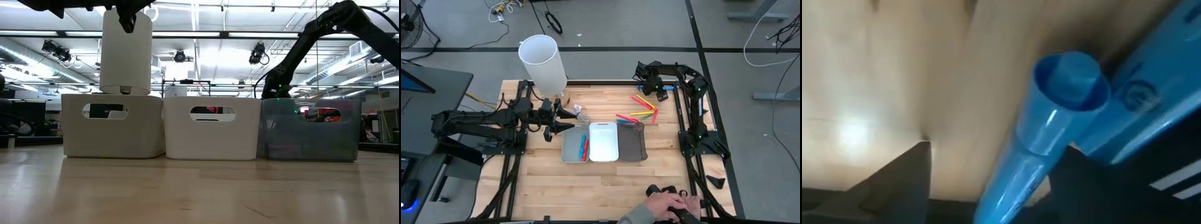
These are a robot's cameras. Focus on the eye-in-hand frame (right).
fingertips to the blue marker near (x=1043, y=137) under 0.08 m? yes
